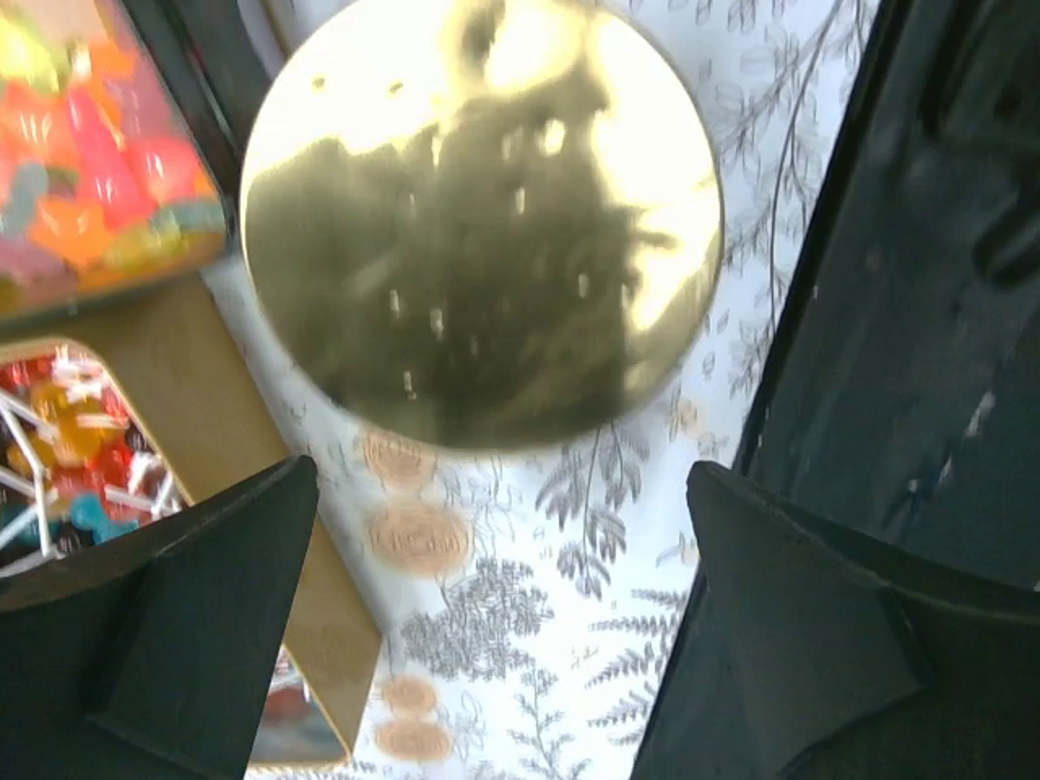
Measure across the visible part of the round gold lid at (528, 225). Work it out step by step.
Physical span ≈ 7.9 cm
Edges: (242, 225), (720, 225)
Span in the image = 720 − 242 = 478 px
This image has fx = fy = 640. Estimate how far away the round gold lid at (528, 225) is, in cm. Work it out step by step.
Depth = focal length × physical span / span in the image = 640 × 7.9 / 478 = 10.6 cm
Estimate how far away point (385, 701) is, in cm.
30.9
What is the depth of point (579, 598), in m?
0.259
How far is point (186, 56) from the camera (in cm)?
11.4
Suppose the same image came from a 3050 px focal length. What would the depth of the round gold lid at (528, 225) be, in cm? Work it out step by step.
Depth = focal length × physical span / span in the image = 3050 × 7.9 / 478 = 50.4 cm
